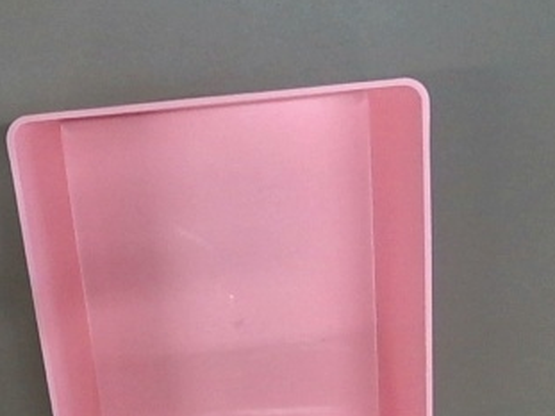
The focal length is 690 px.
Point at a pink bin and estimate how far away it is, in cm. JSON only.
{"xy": [229, 245], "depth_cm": 51.0}
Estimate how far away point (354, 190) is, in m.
0.500
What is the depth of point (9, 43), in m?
0.473
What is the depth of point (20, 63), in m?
0.476
